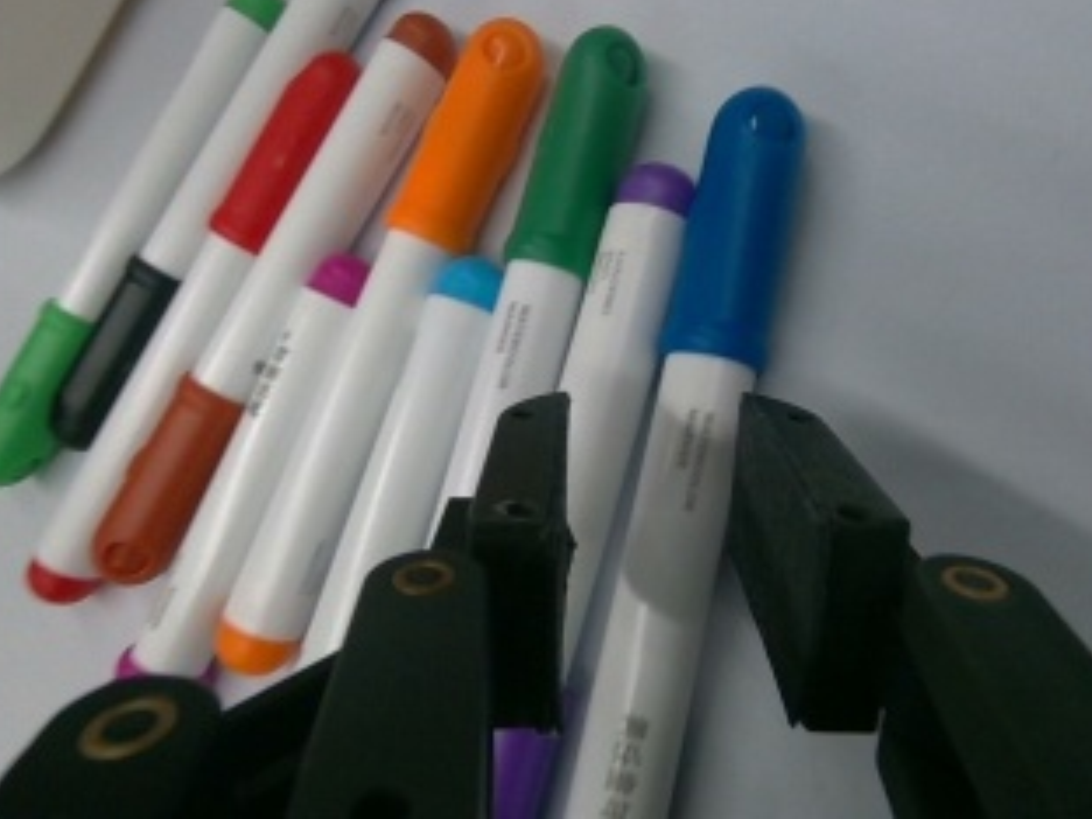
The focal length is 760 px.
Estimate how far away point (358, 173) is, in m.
0.164
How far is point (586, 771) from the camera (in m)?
0.117
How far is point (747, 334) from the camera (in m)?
0.125
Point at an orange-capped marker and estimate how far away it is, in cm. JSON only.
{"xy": [477, 127], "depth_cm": 15.1}
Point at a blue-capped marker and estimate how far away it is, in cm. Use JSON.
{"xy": [715, 337], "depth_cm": 12.5}
